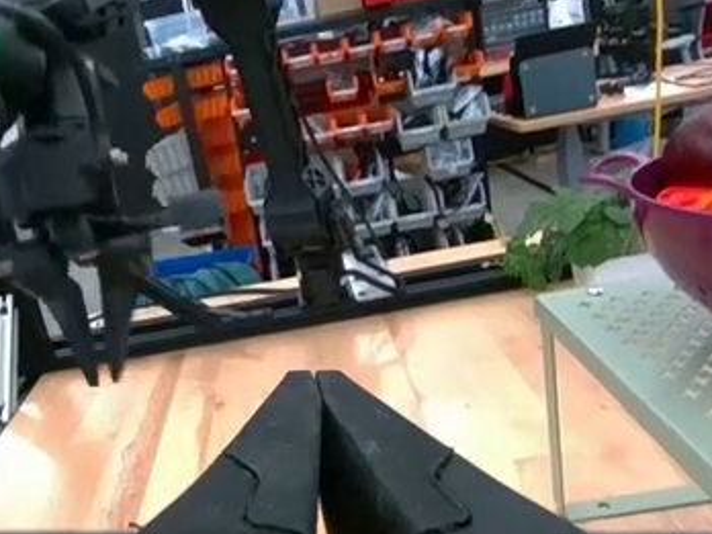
relative depth pixel [17, 117] wrt pixel [271, 467]: 11.7 inches
pixel [582, 457] distance to camera: 19.4 inches
camera-to-pixel [395, 156] distance: 95.8 inches
d_depth(pixel [156, 60], pixel [336, 397]): 99.8 inches
